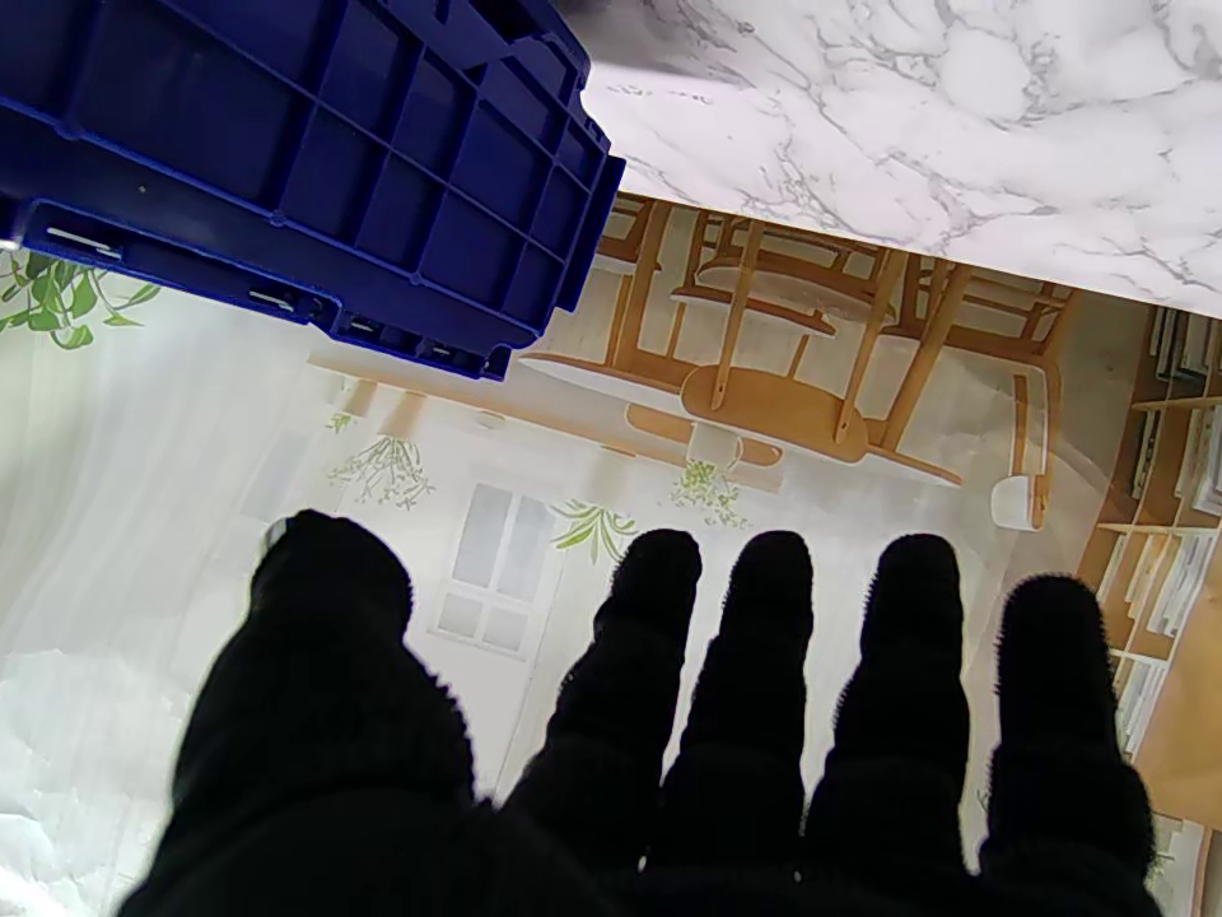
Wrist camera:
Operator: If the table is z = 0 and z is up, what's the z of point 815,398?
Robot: About 7.8 cm.
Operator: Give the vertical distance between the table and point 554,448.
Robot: About 19.5 cm.
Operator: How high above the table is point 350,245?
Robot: About 12.3 cm.
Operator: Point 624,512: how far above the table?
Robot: About 23.1 cm.
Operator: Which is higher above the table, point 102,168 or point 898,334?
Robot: Point 102,168.
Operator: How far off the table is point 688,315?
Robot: About 3.8 cm.
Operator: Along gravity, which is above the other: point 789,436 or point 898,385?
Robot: Point 789,436.
